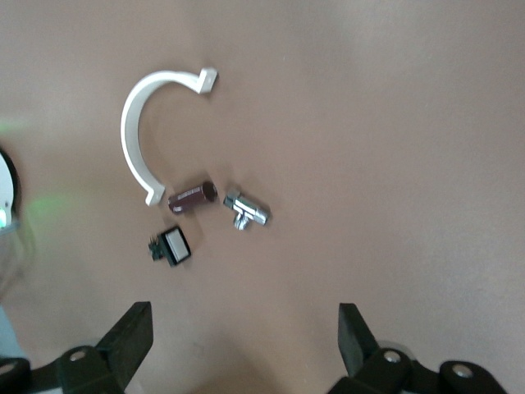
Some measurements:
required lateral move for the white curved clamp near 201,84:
left
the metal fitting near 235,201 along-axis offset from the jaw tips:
23.1 centimetres
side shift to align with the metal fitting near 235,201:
left 2.6 centimetres
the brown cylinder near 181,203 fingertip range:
27.4 centimetres
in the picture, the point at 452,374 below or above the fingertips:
below
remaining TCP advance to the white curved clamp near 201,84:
21.5 centimetres
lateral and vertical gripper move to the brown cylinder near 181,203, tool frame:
left 9.8 centimetres, up 3.7 centimetres
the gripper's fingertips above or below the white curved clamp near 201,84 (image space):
below
